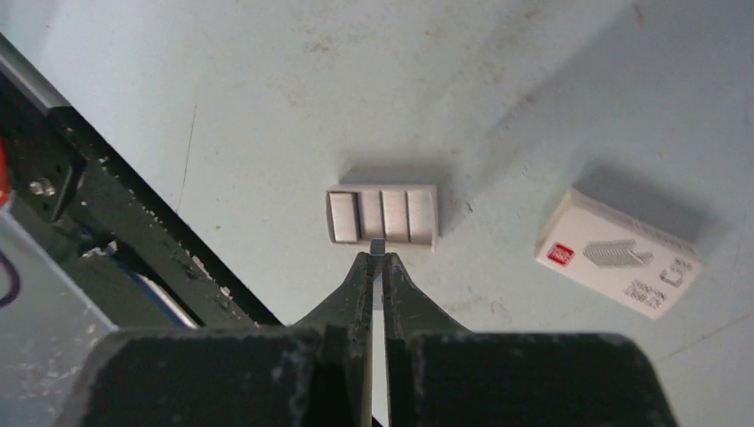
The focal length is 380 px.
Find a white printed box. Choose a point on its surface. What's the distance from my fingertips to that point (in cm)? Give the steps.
Where the fingertips would meet: pixel (378, 260), depth ≈ 14.9 cm
White printed box: pixel (619, 255), depth ≈ 15.2 cm
Ahead = object depth − fingertip depth = 15.2 − 14.9 = 0.3 cm
Right of the fingertips ≈ 9.6 cm
Down from the fingertips ≈ -0.1 cm
Straight-line distance = √(ahead² + right² + down²) = √(0.3² + 9.6² + (-0.1)²) = 9.6 cm
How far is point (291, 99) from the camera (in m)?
0.198
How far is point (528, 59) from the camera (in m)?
0.156
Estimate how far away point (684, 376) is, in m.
0.174
